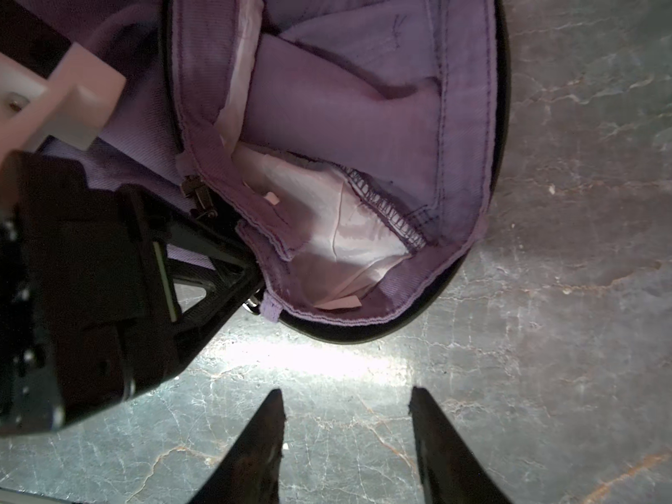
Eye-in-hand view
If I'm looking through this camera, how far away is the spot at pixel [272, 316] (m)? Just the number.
0.165
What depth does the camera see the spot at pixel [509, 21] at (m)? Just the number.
0.181
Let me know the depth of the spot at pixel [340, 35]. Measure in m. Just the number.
0.175
